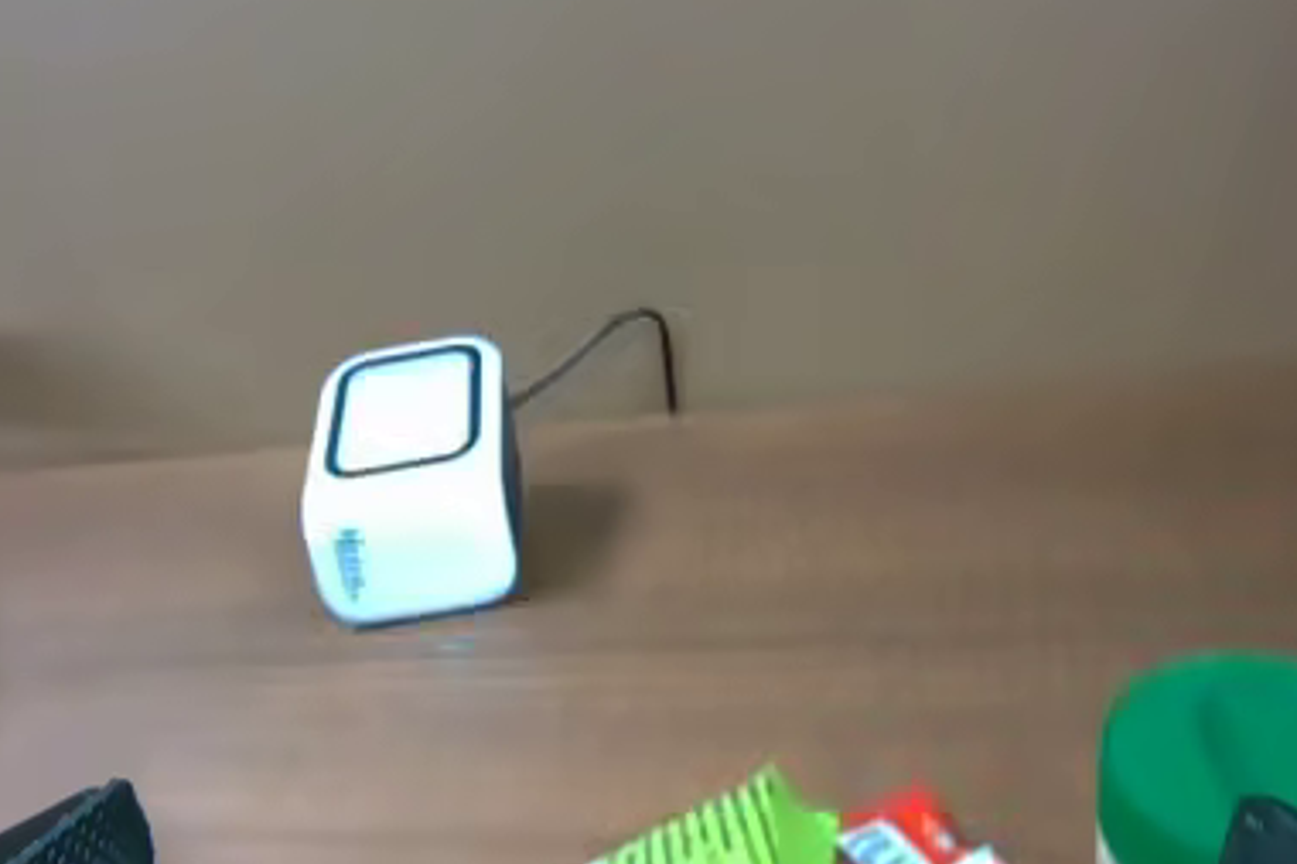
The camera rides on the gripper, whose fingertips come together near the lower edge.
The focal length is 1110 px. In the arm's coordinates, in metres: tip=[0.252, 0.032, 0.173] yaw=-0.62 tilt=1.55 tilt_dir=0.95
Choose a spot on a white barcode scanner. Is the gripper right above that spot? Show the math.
White barcode scanner: at (407, 507)
Spot straight below the gripper: below the picture
Offset right in the picture: about -0.143 m
Offset up in the picture: about 0.341 m
Picture right, in the arm's axes = (cos(yaw), sin(yaw)) = (cos(-0.62), sin(-0.62)) = (0.814, -0.581)
Picture up, in the arm's axes = (-sin(yaw), cos(yaw)) = (0.581, 0.814)
Move = offset right * picture right + offset up * picture up = -0.143 * (0.814, -0.581) + 0.341 * (0.581, 0.814) = (0.082, 0.361) m
Target = tip + move = (0.252, 0.032) + (0.082, 0.361) = (0.334, 0.393) m
Length of the move = sqrt(0.082^2 + 0.361^2) = 0.370 m
Lined up (within 0.02 m)? 0.370 >= 0.02, so no
